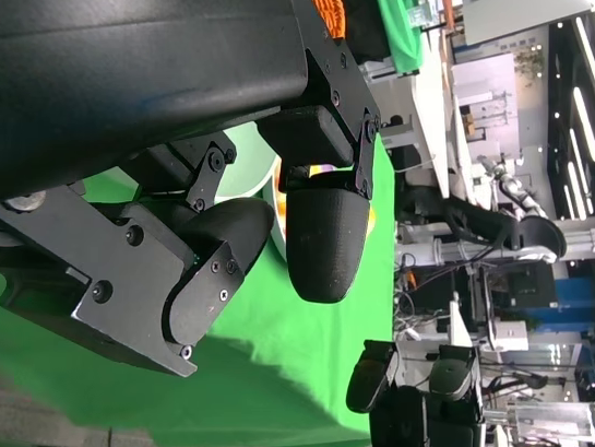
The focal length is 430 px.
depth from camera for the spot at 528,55 Around 4331 millimetres.
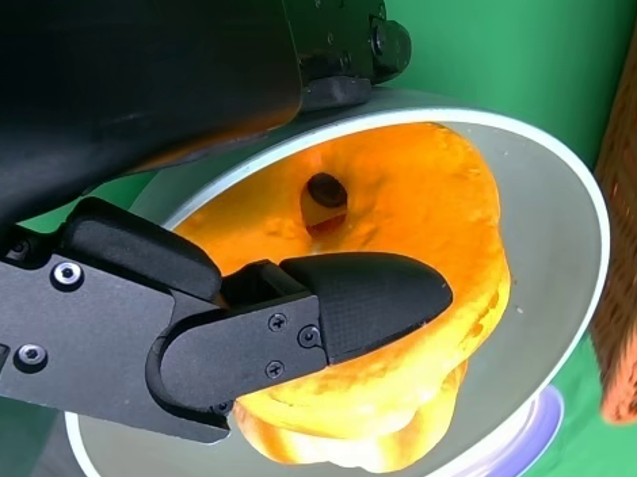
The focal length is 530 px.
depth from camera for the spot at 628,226 Around 273 millimetres.
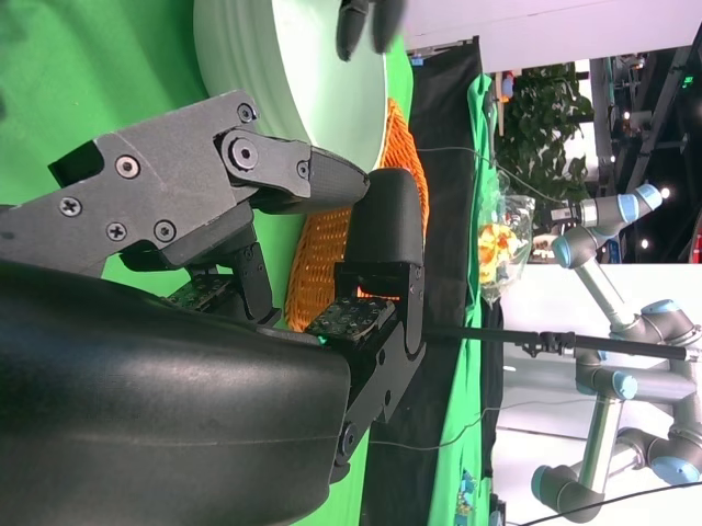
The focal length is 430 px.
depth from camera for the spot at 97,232 Around 83 millimetres.
